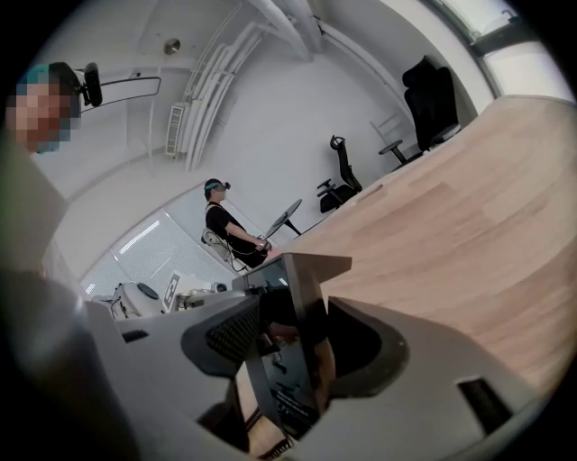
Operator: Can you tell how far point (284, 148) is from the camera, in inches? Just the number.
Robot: 71
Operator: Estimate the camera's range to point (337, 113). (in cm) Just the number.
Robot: 132
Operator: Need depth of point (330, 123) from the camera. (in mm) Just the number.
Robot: 1426
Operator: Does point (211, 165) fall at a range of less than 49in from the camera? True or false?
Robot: false
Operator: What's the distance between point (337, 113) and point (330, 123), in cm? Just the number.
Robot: 15
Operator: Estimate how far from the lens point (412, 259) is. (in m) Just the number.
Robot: 0.16
